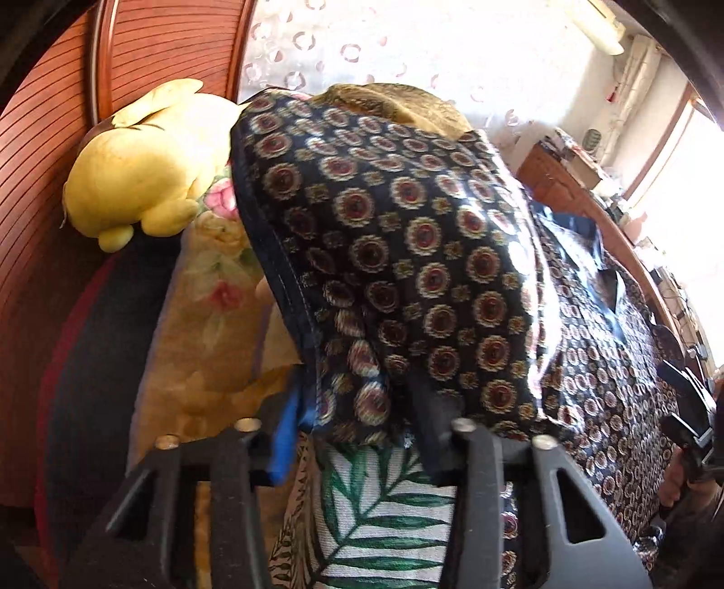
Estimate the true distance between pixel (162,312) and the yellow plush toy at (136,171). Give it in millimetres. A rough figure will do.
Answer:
204
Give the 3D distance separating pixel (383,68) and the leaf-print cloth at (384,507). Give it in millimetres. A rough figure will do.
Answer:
2089
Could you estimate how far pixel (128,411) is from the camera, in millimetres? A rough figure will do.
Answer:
244
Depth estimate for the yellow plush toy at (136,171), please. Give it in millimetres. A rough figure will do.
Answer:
253
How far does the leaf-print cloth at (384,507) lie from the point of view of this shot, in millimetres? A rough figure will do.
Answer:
93
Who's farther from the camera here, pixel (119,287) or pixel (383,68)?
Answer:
pixel (383,68)
